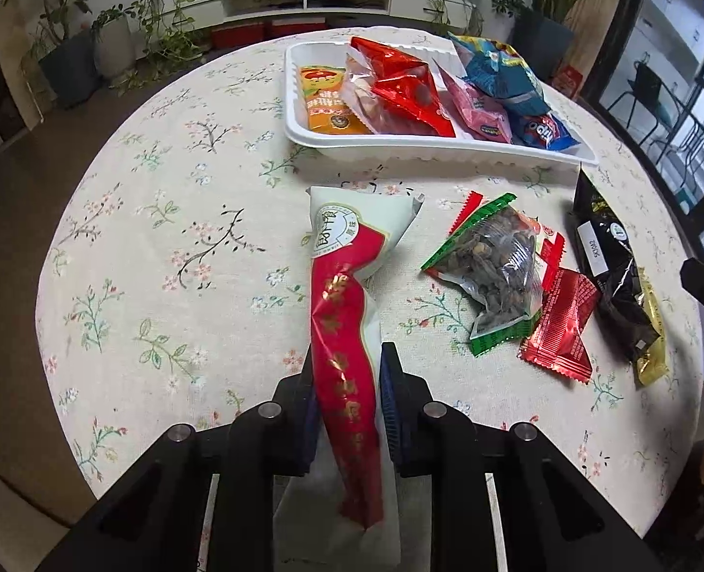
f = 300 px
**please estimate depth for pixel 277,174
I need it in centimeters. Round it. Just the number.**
18

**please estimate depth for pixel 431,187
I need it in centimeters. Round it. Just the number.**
18

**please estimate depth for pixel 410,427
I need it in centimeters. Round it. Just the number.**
7

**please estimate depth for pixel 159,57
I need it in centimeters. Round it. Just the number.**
115

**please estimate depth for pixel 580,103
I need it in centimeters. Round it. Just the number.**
153

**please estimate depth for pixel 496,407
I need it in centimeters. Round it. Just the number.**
12

